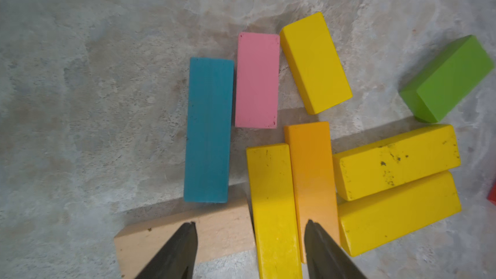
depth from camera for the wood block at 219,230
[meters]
0.127 meters
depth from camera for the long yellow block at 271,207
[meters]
0.129 meters
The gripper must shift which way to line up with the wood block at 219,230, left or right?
left
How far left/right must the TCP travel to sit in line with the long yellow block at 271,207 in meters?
right 0.013 meters
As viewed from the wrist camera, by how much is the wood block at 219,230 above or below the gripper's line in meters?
down 0.030 meters
